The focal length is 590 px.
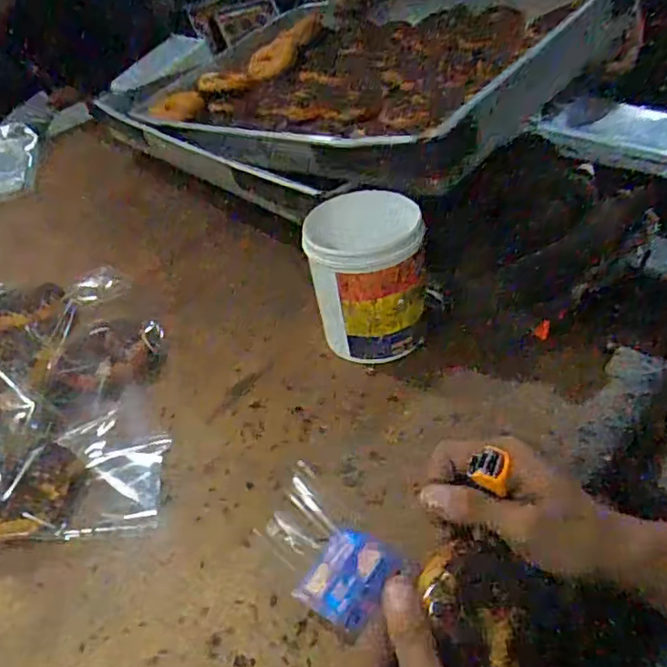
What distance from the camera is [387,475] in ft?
1.545

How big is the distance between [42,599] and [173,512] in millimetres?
105

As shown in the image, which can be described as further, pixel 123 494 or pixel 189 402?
pixel 189 402

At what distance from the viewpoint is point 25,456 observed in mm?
489

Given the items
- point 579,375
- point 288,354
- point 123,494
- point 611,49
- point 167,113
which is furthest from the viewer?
point 167,113

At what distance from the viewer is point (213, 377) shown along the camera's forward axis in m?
0.584

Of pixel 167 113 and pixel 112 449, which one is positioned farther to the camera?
pixel 167 113

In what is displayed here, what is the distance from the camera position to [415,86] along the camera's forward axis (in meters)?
0.707

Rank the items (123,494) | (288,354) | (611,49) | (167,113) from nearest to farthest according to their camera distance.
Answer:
(123,494) → (288,354) → (611,49) → (167,113)

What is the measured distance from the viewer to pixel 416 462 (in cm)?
47.8

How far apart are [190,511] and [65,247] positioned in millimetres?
716

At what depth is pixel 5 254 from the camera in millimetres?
1040

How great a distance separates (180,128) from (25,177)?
0.335 meters

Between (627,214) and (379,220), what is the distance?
0.256 metres

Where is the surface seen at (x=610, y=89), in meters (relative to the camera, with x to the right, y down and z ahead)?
(0.403, -0.355, 0.862)

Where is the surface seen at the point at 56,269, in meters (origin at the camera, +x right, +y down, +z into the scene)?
(-0.491, -0.114, 1.049)

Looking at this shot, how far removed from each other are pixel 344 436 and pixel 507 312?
0.198 meters

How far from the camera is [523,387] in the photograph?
52.3 cm

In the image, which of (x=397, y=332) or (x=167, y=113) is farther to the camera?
(x=167, y=113)

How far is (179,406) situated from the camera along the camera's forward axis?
22.09 inches

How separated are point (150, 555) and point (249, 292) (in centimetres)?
33.4

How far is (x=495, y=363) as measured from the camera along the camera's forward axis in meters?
0.545

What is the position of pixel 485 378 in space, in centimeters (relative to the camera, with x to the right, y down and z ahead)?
(13.8, 4.1, 53.8)
